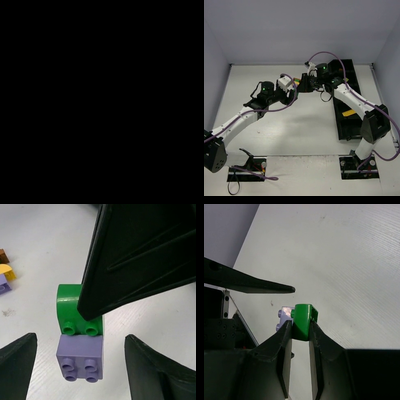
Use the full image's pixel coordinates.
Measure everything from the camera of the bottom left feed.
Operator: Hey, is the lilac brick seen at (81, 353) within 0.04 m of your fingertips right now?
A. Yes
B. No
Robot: A
